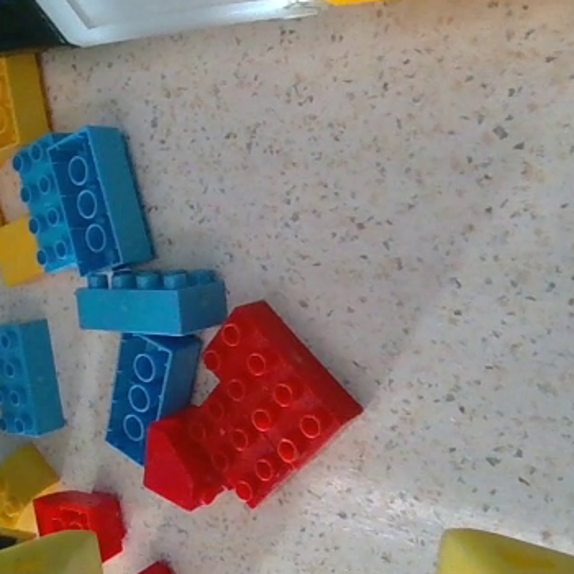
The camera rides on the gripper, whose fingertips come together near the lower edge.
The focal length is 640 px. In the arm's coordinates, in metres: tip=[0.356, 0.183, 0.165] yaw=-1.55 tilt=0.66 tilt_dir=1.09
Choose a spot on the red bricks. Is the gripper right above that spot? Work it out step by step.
Red bricks: pixel (256, 399)
Spot straight below the gripper: (520, 362)
Error right in the image ≈ -0.097 m
Error up in the image ≈ -0.023 m
Image right, in the arm's axes = (cos(yaw), sin(yaw)) = (cos(-1.55), sin(-1.55)) = (0.021, -1.000)
Image up, in the arm's axes = (-sin(yaw), cos(yaw)) = (1.000, 0.021)
Move = error right × image right + error up × image up = -0.097 × (0.021, -1.000) + (-0.023) × (1.000, 0.021) = (-0.025, 0.097) m
Target = tip + move = (0.356, 0.183) + (-0.025, 0.097) = (0.331, 0.280) m
Distance to move = √((-0.025)² + 0.097²) = 0.100 m
Lined up (within 0.02 m)? 0.100 ≥ 0.02, so no
